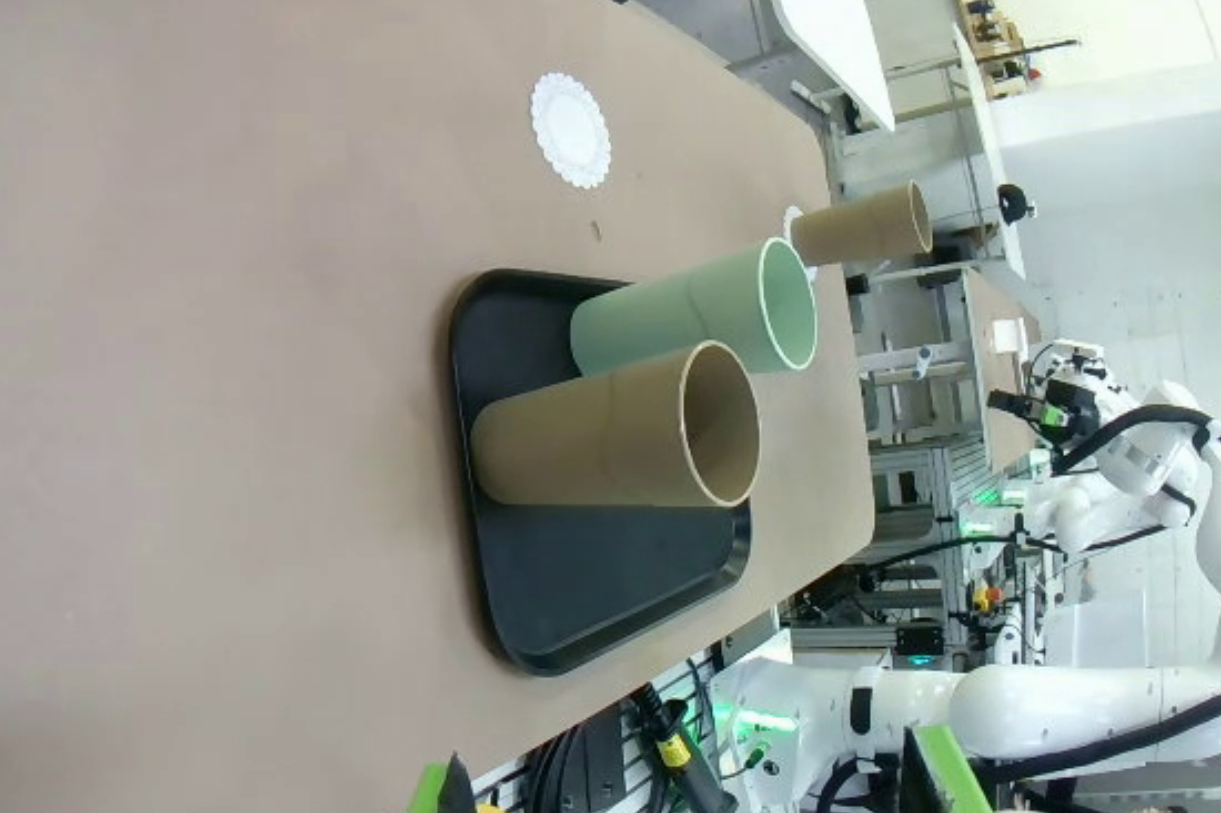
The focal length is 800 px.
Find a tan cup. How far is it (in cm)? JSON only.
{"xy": [658, 429], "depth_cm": 38.7}
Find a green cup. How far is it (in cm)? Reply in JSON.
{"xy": [747, 300], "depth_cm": 47.7}
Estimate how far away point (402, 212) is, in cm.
44.8
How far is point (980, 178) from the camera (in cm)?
355.6
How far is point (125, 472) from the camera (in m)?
0.30
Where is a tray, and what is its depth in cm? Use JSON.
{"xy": [573, 578], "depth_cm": 54.8}
